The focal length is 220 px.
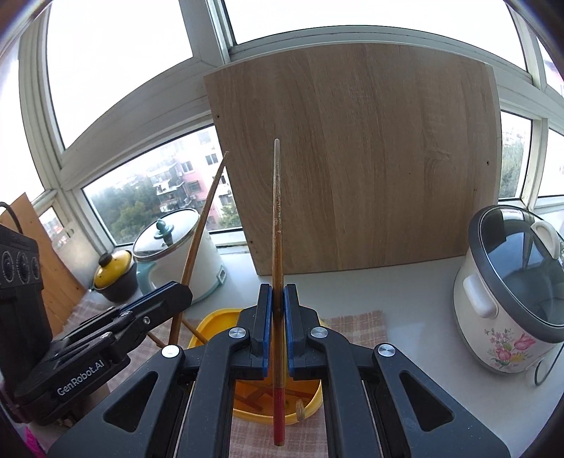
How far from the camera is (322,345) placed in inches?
2.77

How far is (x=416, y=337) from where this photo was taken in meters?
0.26

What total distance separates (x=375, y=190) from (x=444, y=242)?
19.8 centimetres

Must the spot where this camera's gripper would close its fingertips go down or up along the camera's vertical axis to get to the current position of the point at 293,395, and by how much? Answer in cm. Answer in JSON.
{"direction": "down", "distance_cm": 17.5}

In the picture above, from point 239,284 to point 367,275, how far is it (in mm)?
266

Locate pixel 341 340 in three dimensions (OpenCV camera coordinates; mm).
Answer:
(24, 40, 72)

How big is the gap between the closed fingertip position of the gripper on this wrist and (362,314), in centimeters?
25.8

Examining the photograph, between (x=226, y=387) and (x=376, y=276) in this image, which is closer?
(x=226, y=387)

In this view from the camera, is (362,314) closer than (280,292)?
No

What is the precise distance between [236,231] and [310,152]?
0.33 meters

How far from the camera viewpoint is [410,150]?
0.28 metres

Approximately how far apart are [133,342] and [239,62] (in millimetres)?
385

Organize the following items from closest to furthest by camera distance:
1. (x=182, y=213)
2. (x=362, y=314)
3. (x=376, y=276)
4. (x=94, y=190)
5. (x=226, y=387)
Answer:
(x=226, y=387), (x=362, y=314), (x=376, y=276), (x=182, y=213), (x=94, y=190)

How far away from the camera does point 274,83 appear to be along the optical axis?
273 mm

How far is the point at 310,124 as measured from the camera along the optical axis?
297mm

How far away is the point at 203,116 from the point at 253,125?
0.430ft

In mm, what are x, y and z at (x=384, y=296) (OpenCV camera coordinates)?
(190, 111, 342)

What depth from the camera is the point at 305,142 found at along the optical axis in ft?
1.03

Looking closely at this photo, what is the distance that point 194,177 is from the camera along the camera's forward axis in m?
0.50

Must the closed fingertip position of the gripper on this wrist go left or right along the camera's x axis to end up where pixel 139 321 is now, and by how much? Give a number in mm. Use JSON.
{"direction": "left", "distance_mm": 80}

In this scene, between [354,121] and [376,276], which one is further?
[376,276]

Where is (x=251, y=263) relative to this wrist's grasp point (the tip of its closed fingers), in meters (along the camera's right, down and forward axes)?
(-0.063, 0.031, 0.371)

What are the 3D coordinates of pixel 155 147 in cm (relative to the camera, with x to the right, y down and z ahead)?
(-30.1, -21.4, 44.2)

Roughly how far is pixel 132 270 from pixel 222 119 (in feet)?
1.45

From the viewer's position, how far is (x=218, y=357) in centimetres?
6.4

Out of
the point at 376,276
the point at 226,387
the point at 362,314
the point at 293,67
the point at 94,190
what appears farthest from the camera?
the point at 94,190

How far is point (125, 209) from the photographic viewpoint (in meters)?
0.59
